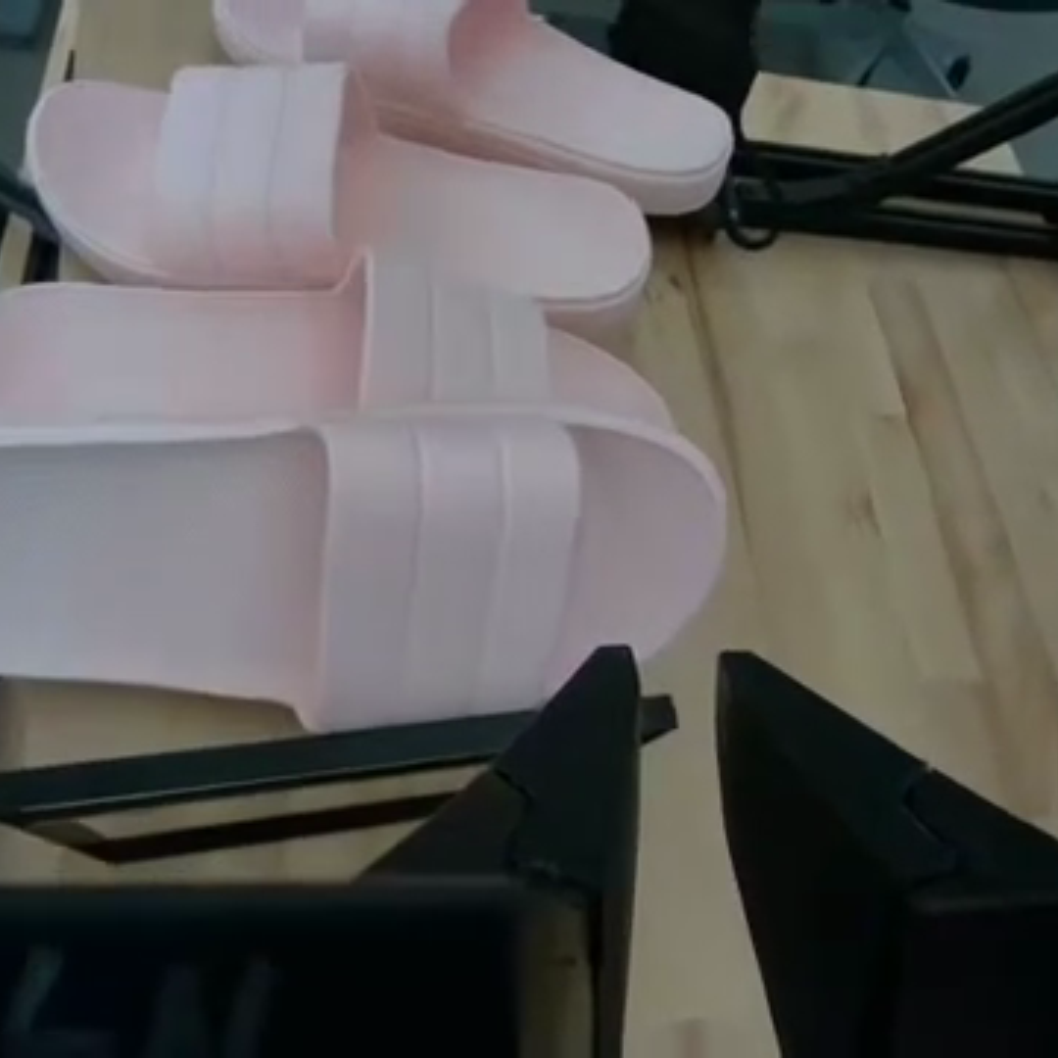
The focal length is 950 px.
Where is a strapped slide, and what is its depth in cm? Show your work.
Position in the image: (221, 186)
Edges: (29, 153), (640, 215)
Size in the image = √((640 - 29)² + (215 - 153)²) = 614 px
Actual size ≈ 25.0 cm
Distance from the camera = focal length × actual size / size in the image = 950 × 25.0 / 614 = 38.7 cm
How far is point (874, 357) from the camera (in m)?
0.67
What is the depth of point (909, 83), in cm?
221.4
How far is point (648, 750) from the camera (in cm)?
48.9
